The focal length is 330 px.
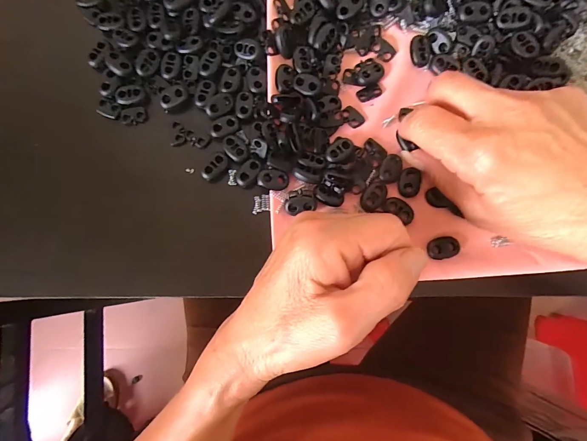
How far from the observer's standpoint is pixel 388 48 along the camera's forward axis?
0.24 m

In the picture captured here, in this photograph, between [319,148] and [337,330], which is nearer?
[337,330]

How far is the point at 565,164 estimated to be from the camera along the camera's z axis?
0.492 feet

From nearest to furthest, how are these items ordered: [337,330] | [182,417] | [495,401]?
[337,330], [182,417], [495,401]

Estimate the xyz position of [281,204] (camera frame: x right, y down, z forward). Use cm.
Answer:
(-0.8, -1.1, 22.5)

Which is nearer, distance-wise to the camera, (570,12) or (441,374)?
(570,12)

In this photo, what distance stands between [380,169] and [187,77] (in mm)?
158

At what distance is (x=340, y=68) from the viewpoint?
0.802ft

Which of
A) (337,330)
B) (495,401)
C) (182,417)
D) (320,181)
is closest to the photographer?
(337,330)

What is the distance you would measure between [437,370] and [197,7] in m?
0.49

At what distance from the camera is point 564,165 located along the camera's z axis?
0.15 m

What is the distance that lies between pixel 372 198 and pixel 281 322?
0.370 feet

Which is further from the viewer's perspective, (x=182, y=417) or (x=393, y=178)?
(x=393, y=178)

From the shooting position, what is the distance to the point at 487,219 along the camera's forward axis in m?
0.18

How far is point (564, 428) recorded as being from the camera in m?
0.58

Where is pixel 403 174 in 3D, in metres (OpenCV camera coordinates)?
(0.077, -0.032, 0.229)

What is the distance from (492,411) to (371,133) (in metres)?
0.39

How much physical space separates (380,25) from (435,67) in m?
0.05

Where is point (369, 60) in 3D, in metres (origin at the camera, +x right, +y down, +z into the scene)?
(0.056, -0.118, 0.242)

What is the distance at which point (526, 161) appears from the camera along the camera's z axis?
0.495 feet

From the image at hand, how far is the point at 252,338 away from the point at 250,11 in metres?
0.23

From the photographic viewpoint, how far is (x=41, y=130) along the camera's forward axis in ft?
1.16

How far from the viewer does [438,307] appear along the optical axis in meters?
0.46
